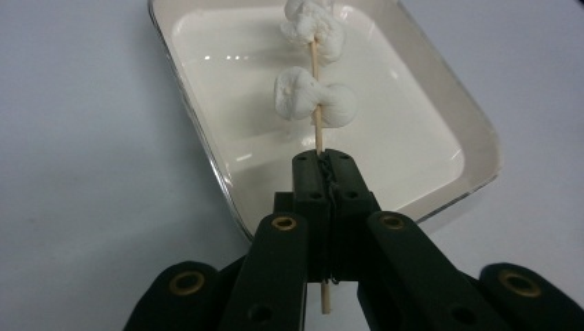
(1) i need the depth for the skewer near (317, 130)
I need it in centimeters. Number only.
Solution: 10.7
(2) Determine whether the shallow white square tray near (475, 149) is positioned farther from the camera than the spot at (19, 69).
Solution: Yep
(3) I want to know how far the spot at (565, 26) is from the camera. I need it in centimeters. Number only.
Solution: 31.1
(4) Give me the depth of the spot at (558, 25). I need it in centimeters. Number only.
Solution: 30.7
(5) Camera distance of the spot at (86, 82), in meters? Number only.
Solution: 0.124
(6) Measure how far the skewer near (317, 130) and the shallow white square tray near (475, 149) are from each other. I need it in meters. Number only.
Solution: 0.110
